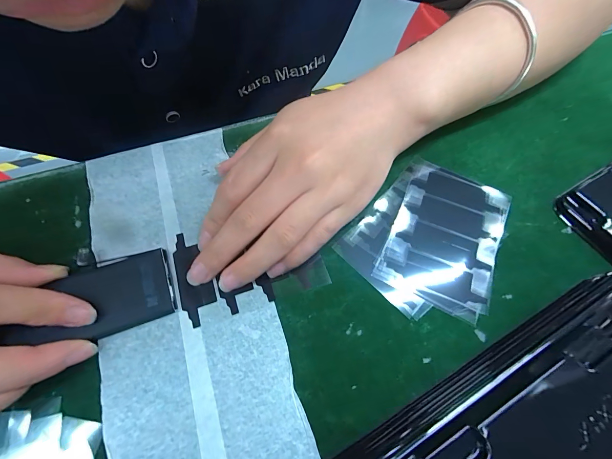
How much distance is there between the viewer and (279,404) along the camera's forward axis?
0.451 feet

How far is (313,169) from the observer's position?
14.9 centimetres

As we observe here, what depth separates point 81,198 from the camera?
0.184 metres

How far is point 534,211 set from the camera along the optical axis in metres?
0.189

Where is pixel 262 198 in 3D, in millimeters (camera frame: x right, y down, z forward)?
(-22, -16, 148)

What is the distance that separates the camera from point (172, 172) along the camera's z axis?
0.194m

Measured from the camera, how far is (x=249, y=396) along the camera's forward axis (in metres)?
0.139

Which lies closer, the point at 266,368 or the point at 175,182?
the point at 266,368

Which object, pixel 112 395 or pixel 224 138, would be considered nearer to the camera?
pixel 112 395

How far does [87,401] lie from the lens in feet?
0.446

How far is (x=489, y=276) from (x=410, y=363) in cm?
6.9

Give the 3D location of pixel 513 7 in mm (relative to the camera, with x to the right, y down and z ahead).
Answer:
(134, -143, 188)

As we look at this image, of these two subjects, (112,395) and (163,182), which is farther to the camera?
(163,182)

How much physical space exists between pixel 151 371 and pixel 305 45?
23.1cm

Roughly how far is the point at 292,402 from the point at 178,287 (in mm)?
86

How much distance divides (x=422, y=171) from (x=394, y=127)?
0.047 meters

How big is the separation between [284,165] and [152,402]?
0.436 feet

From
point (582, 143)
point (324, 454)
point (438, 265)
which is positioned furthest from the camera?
point (582, 143)

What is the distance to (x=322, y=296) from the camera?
0.160 m

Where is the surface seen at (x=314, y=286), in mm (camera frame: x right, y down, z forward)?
(5, 32, 163)

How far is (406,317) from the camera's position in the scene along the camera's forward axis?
0.514ft

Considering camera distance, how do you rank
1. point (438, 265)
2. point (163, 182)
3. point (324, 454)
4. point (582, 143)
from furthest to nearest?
point (582, 143) → point (163, 182) → point (438, 265) → point (324, 454)

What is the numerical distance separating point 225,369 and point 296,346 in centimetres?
3.7
